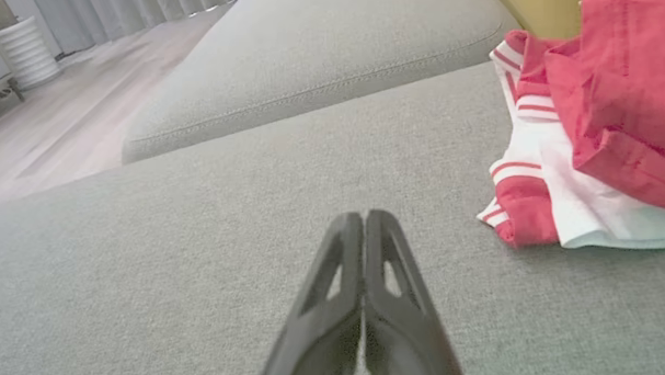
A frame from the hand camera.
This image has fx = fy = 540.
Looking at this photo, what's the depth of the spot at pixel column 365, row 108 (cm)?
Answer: Close to 43.0 cm.
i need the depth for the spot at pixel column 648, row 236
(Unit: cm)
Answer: 20.1 cm, roughly.
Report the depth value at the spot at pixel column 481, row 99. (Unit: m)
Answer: The camera is 0.364 m from the spot at pixel column 481, row 99.
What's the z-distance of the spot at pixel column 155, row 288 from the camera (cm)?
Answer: It's about 29.8 cm away.
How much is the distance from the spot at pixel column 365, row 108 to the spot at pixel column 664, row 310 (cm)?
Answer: About 28.2 cm.
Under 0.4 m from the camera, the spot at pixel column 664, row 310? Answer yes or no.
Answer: Yes.
